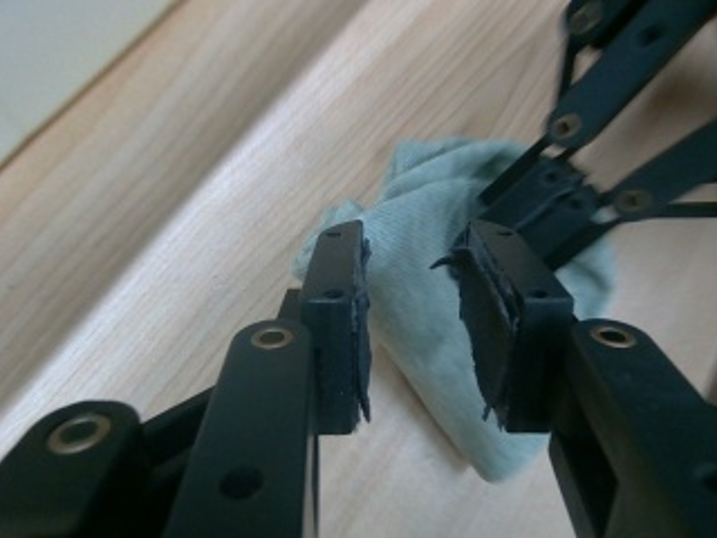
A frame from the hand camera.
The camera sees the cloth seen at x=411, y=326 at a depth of 4.6 in.
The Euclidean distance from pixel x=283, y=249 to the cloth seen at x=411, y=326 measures 1.9 in.
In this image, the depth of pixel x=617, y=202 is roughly 4.1 in.
